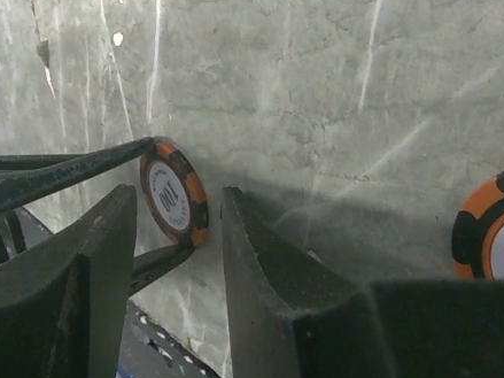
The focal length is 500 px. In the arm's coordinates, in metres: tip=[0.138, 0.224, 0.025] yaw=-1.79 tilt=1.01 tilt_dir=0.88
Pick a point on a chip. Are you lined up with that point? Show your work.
Chip: pixel (175, 194)
Going straight down, the gripper lands at: (218, 178)
Offset right in the picture ~ -0.021 m
Offset up in the picture ~ -0.016 m
Picture right, in the arm's axes = (cos(yaw), sin(yaw)) = (cos(-1.79), sin(-1.79)) = (-0.217, -0.976)
Picture up, in the arm's axes = (-sin(yaw), cos(yaw)) = (0.976, -0.217)
Move = offset right * picture right + offset up * picture up = -0.021 * (-0.217, -0.976) + (-0.016) * (0.976, -0.217) = (-0.011, 0.024) m
Target = tip + move = (0.138, 0.224) + (-0.011, 0.024) = (0.127, 0.248) m
Length of the move = sqrt((-0.011)**2 + 0.024**2) = 0.026 m
Lined up (within 0.02 m)? 0.026 >= 0.02, so no
